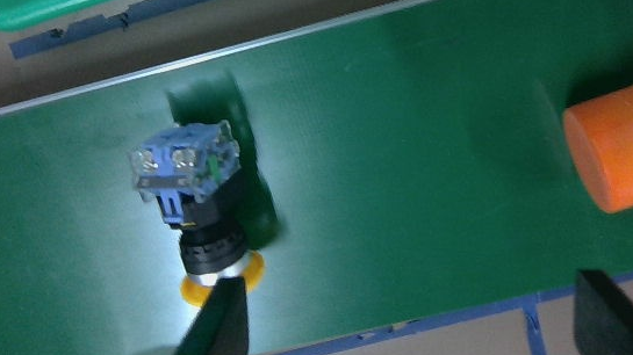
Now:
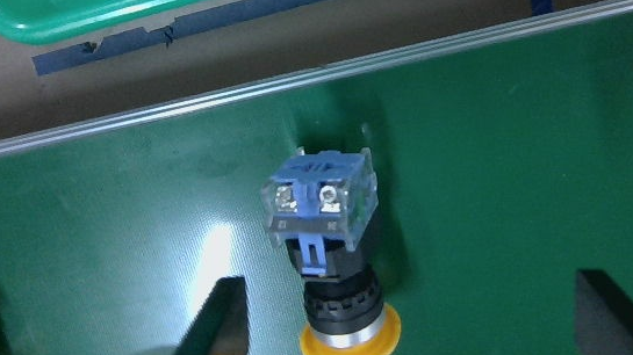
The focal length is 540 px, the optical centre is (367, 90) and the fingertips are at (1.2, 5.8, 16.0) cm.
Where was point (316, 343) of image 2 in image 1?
[193, 285]
